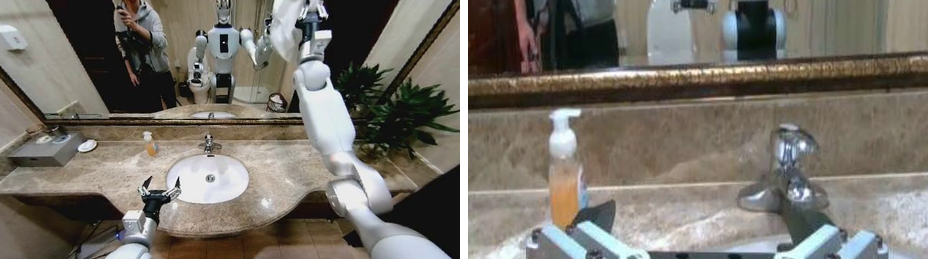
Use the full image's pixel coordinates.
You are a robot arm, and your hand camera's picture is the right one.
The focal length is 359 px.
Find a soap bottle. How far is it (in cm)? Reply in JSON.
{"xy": [564, 173], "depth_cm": 48.9}
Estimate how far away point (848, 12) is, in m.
2.394
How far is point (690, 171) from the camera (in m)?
0.596
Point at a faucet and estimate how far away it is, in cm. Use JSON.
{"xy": [787, 173], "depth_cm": 49.8}
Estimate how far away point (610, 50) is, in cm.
152.9
